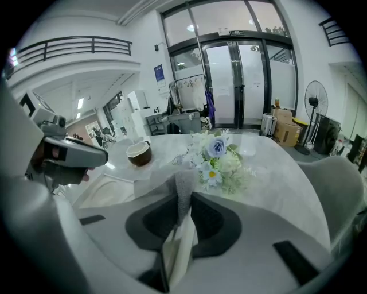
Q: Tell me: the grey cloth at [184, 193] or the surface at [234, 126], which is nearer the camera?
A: The grey cloth at [184, 193] sits closer.
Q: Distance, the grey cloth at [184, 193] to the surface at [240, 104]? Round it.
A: About 2.7 m apart.
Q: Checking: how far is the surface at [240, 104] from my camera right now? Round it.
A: That's 1.9 m.
